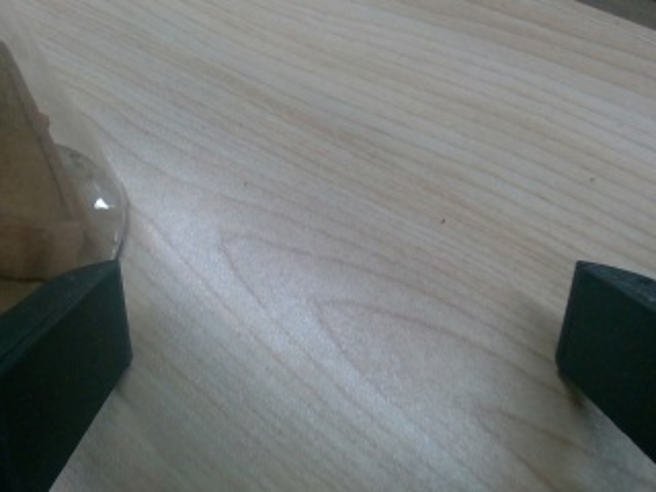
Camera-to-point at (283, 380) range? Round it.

In camera coordinates, the point at (283, 380) has a depth of 0.10 meters.

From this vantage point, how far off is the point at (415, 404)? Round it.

Along the camera's viewing axis, the point at (415, 404) is 0.10 meters out.

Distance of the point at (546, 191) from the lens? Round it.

In camera coordinates, the point at (546, 191) has a depth of 0.13 meters.

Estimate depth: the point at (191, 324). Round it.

Judging by eye, the point at (191, 324) is 0.10 meters from the camera.

